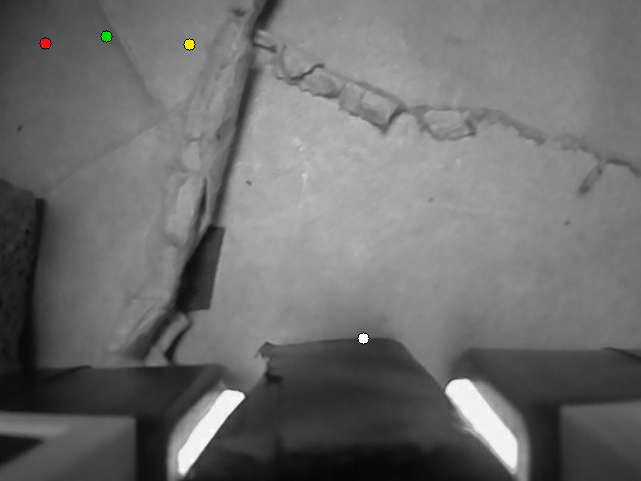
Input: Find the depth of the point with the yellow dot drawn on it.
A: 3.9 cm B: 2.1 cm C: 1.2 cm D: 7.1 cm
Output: D: 7.1 cm
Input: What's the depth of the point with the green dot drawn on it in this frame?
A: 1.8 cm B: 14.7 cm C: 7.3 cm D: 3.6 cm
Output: C: 7.3 cm
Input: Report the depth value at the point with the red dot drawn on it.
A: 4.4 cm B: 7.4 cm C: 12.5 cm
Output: B: 7.4 cm
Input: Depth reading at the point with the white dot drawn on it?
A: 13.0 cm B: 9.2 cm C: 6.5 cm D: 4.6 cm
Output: C: 6.5 cm
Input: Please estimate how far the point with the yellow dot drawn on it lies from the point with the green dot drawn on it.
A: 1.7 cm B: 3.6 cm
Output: A: 1.7 cm
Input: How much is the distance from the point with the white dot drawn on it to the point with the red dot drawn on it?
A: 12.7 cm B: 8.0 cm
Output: B: 8.0 cm
